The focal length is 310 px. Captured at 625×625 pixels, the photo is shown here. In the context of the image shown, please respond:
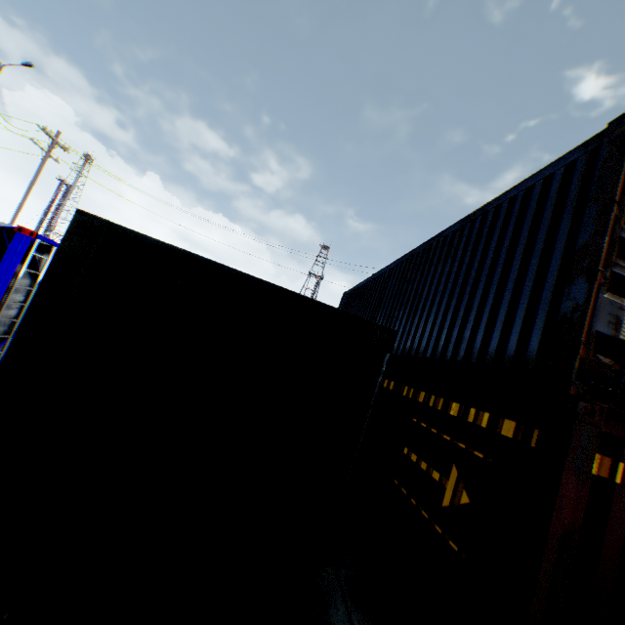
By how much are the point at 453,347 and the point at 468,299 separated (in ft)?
2.54

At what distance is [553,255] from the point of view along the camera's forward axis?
349 centimetres

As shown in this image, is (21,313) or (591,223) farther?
(21,313)

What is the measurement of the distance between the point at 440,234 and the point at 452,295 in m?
1.91

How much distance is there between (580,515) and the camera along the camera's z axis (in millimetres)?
2414

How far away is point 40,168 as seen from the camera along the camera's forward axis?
17.7m

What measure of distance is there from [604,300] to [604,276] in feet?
0.72

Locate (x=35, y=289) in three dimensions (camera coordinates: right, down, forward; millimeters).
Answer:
(-5793, -480, 6539)

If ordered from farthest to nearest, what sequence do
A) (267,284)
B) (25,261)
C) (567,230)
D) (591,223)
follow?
(25,261)
(567,230)
(591,223)
(267,284)

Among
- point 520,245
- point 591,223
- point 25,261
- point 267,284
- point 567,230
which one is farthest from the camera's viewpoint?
point 25,261

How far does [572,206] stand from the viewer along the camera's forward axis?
347 cm

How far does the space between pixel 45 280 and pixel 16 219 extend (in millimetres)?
21582

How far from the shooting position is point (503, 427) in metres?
3.17

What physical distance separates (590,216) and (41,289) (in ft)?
16.0

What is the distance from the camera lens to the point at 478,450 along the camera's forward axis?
338 cm

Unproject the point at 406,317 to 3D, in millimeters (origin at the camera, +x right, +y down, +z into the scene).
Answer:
(2051, 117, 6801)

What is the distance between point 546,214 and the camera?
12.6ft

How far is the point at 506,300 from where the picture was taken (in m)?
3.96

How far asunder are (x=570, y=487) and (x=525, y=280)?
7.42 feet

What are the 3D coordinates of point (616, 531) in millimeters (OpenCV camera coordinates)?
(2396, 1727, 2461)

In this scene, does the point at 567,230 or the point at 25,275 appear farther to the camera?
the point at 25,275

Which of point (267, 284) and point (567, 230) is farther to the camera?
point (567, 230)

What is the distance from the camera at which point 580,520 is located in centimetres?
243
